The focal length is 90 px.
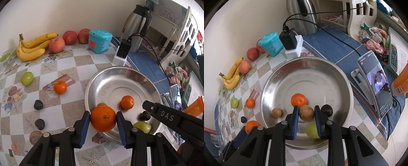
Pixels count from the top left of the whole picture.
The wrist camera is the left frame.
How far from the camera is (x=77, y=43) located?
393 mm

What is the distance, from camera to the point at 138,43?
0.395 meters

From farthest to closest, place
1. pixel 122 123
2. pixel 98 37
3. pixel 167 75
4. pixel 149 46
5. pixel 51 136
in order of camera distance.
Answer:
pixel 149 46, pixel 167 75, pixel 98 37, pixel 122 123, pixel 51 136

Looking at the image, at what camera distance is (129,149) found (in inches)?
6.09

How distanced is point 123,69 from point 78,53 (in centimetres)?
19.2

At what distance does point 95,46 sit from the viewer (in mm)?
327

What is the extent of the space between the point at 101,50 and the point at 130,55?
0.157 meters

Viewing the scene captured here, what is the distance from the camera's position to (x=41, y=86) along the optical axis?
0.215 meters

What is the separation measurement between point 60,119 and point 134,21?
1.597 feet

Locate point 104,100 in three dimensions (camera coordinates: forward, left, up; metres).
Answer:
(0.227, -0.008, -0.047)

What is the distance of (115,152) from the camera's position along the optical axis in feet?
0.488

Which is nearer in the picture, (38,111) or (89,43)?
(38,111)

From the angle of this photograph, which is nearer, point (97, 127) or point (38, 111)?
point (97, 127)

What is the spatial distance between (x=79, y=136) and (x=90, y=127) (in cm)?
12.7

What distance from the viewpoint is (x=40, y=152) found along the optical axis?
1.51 inches

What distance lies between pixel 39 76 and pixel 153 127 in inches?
15.13

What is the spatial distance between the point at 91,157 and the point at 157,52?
2.150 ft

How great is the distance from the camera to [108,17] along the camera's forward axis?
15.70 inches

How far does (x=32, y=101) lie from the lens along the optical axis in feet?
0.598

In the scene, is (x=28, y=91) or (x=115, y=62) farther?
(x=115, y=62)

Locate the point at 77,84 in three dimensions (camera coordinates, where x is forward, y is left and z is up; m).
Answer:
(0.242, 0.071, -0.005)

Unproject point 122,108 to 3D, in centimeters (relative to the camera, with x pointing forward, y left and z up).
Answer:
(22.3, -5.6, -6.9)

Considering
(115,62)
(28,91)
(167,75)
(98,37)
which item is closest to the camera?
(28,91)
